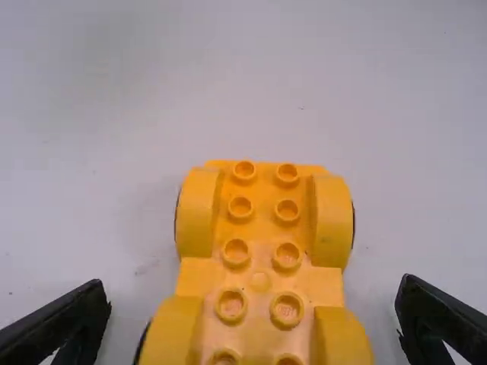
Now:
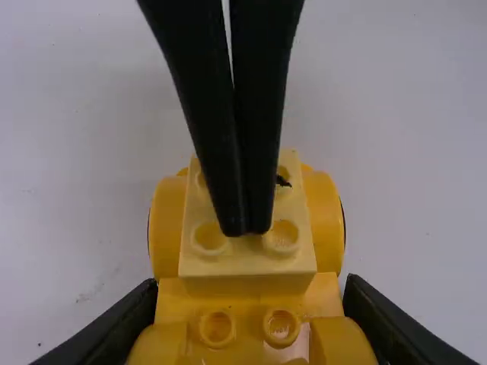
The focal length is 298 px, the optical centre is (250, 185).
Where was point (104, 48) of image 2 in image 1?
[156, 53]
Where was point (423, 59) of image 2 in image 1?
[455, 82]
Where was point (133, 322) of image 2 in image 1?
on the gripper
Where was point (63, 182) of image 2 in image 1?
[120, 170]
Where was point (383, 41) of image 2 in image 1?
[417, 63]
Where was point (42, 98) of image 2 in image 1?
[100, 94]
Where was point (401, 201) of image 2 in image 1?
[432, 212]
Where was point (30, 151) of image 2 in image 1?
[91, 141]
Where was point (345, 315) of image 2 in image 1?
on the gripper
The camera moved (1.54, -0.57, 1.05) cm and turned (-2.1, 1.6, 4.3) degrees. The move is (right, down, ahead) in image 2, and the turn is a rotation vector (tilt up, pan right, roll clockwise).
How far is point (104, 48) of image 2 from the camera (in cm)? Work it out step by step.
Match in image 1: (156, 53)
Lens distortion: small
Without the rotation = (156, 53) rotated by (2.1, -1.6, -4.3) degrees = (135, 46)
Shift in x = 135 − 104 = 31 px
Pixels from centre = 135 − 250 = -115 px
Depth = (focal length × move right − pixels from centre × move ahead) / shift = (298 × 1.54 − (-115) × 1.05) / 31 = (458.92 − (-120.75)) / 31 = 579.67 / 31 = 18.7 cm
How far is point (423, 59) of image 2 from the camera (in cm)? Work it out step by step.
Match in image 1: (455, 82)
Lens distortion: small
Without the rotation = (455, 82) rotated by (2.1, -1.6, -4.3) degrees = (437, 57)
Shift in x = 437 − 423 = 14 px
Pixels from centre = 437 − 250 = 187 px
Depth = (focal length × move right − pixels from centre × move ahead) / shift = (298 × 1.54 − 187 × 1.05) / 14 = (458.92 − 196.35) / 14 = 262.57 / 14 = 18.8 cm
